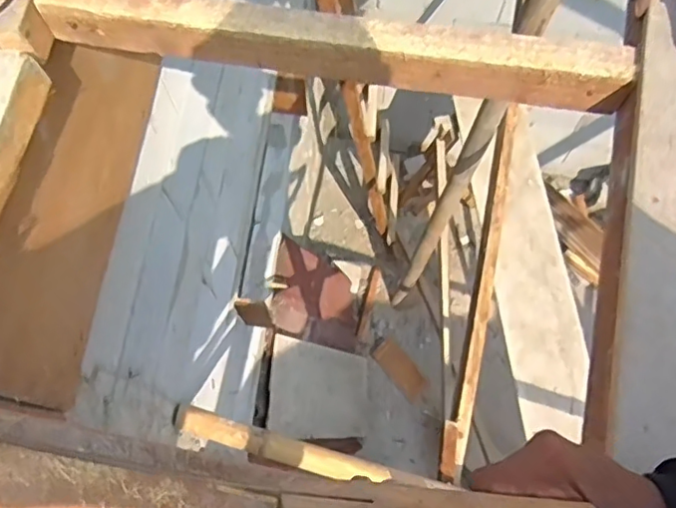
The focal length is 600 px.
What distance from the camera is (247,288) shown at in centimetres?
261.9

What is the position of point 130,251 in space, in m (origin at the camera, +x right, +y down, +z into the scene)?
(-0.386, -0.005, 1.095)

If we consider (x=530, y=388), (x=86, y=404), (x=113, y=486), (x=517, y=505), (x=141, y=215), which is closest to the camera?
(x=517, y=505)

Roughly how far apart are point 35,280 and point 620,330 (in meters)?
0.677

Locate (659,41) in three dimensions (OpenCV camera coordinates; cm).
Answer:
(30.6, -20.2, 59.9)

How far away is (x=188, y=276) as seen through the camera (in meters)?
1.488

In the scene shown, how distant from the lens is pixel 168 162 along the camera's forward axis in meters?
1.247

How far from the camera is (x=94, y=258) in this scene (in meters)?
0.941

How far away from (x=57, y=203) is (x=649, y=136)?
70.2 centimetres

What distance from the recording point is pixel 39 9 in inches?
25.85

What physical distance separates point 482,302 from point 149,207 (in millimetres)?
1019

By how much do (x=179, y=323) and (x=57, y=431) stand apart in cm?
97.8

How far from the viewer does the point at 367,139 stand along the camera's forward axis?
115.00 inches

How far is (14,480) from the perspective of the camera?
0.452m

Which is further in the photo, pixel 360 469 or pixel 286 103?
pixel 286 103

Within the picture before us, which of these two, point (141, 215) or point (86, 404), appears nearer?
point (86, 404)

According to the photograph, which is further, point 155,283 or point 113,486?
point 155,283

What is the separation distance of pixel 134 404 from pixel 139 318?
0.583 ft

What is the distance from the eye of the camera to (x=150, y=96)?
1095 mm

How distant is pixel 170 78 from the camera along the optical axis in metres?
1.190

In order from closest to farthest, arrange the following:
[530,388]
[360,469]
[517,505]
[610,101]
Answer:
[517,505]
[610,101]
[360,469]
[530,388]

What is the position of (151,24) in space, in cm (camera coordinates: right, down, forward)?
(-20.0, -24.3, 64.1)

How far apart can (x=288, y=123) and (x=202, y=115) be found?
4.657 feet
